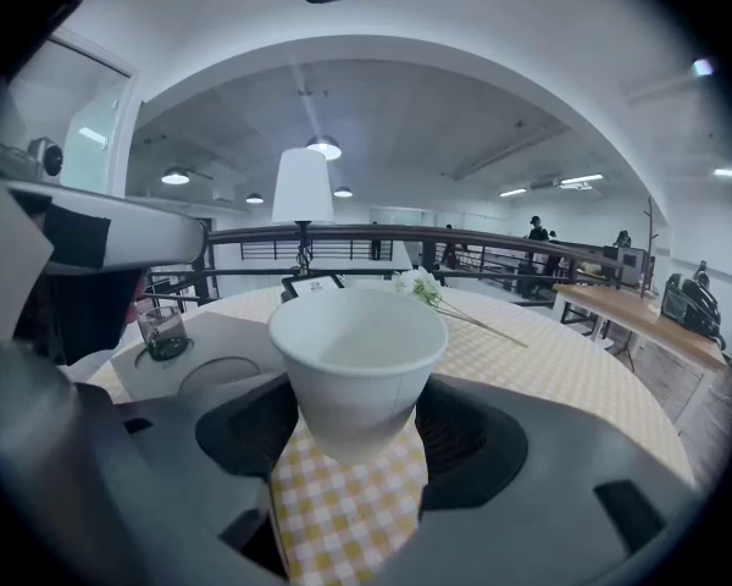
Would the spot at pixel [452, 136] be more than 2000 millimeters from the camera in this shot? yes
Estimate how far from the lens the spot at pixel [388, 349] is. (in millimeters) 98 millimeters
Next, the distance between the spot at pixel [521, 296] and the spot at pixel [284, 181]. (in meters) 3.859 meters
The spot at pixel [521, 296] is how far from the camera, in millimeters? 2775 millimeters
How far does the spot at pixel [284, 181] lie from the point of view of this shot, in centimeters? 34.2 centimeters
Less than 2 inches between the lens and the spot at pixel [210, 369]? no
